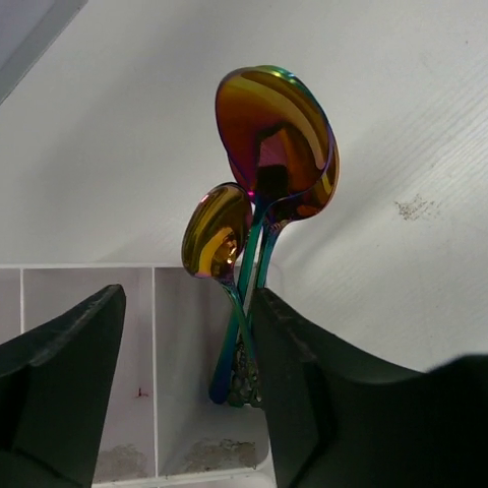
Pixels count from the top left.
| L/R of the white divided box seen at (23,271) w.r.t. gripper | left |
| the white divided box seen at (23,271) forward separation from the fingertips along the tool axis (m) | 0.014 |
